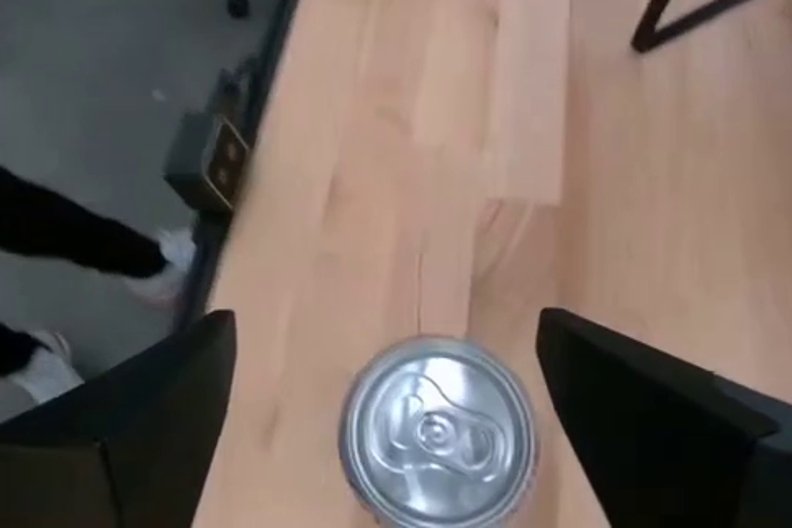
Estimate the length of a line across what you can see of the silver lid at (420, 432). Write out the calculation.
Actual size ≈ 5.7 cm
Edges: (341, 432), (534, 432)
Size in the image = 534 − 341 = 193 px
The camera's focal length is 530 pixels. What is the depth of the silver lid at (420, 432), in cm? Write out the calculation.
Depth = focal length × actual size ÷ size in the image = 530 × 5.7 ÷ 193 = 15.7 cm
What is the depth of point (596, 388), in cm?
8.6
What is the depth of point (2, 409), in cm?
112.5
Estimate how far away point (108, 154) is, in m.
1.42
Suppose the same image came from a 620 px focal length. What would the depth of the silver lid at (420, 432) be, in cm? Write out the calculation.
Depth = focal length × actual size ÷ size in the image = 620 × 5.7 ÷ 193 = 18.3 cm
